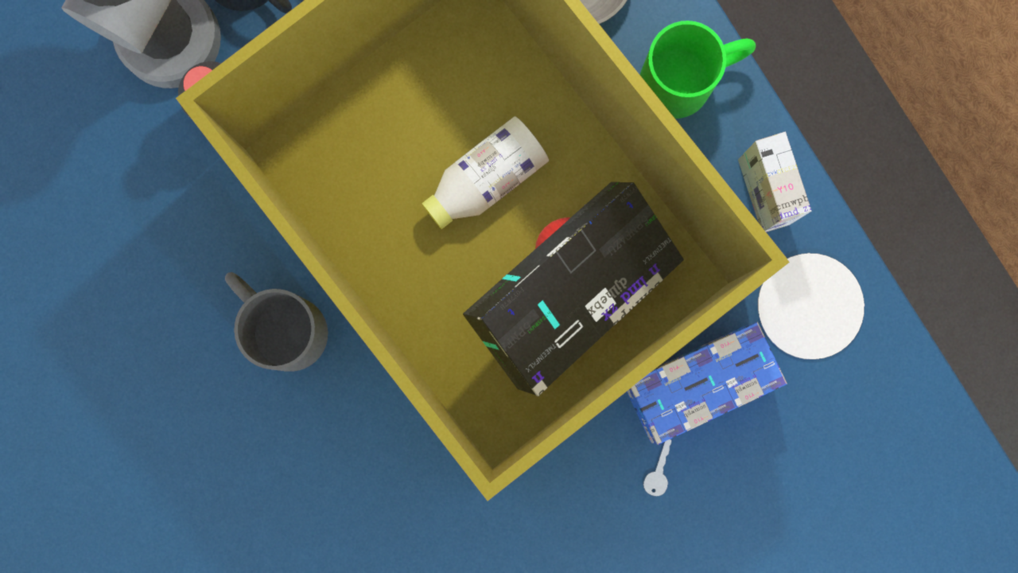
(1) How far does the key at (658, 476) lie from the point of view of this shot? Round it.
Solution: Close to 1.3 m.
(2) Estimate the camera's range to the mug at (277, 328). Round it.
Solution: The camera is 1.3 m from the mug at (277, 328).
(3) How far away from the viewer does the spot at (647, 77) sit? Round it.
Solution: I'd estimate 1.2 m.
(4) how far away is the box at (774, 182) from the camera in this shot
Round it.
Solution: About 1.2 m.
